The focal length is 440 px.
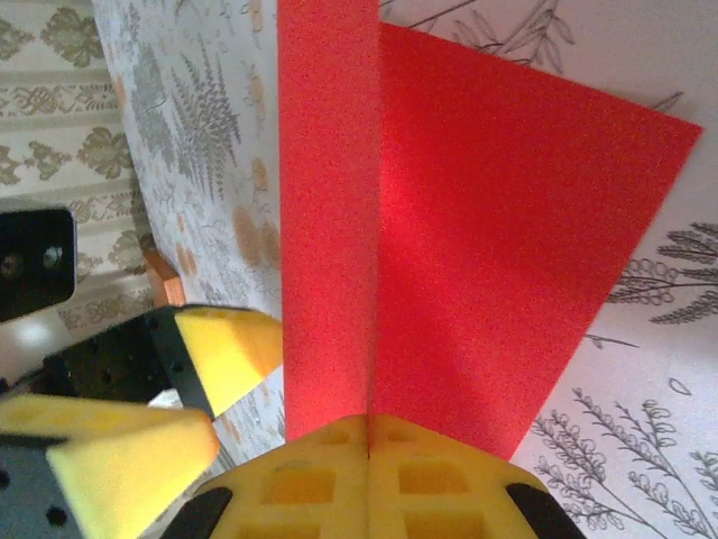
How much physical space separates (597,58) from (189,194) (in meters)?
0.341

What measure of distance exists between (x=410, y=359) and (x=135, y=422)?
8.4cm

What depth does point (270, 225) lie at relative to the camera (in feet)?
0.793

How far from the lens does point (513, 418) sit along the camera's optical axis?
0.128m

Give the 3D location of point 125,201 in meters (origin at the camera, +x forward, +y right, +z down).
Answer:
(0.615, -0.335, -0.095)

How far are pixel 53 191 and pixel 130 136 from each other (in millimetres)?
151

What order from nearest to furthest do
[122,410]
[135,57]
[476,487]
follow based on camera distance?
[476,487]
[122,410]
[135,57]

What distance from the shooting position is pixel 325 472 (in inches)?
2.77

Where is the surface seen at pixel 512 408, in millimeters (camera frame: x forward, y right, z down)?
(126, 43, 40)

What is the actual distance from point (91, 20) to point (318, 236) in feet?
2.034

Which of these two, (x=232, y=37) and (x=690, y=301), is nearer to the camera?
(x=690, y=301)

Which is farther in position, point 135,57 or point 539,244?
point 135,57

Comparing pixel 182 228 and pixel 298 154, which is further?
pixel 182 228

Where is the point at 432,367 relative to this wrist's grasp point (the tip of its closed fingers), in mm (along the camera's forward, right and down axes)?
(48, 21, -4)

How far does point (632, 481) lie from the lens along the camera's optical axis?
0.105 metres

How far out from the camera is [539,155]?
0.325 feet

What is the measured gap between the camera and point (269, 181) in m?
0.227

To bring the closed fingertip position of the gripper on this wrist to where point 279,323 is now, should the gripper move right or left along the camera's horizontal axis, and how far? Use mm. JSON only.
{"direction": "left", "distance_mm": 43}

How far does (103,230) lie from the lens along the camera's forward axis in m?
0.606

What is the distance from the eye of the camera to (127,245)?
2.057ft

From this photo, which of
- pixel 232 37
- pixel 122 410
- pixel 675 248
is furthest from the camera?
pixel 232 37

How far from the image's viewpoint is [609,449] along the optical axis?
10.7cm

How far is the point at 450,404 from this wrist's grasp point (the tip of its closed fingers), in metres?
0.055

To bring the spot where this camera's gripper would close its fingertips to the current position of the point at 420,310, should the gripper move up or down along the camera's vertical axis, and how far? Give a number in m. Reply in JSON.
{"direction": "up", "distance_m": 0.023}

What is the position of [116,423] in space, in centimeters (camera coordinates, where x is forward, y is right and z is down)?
(12.1, -6.8, 4.3)

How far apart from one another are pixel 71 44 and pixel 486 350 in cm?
66.0

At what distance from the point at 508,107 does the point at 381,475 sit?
0.275 ft
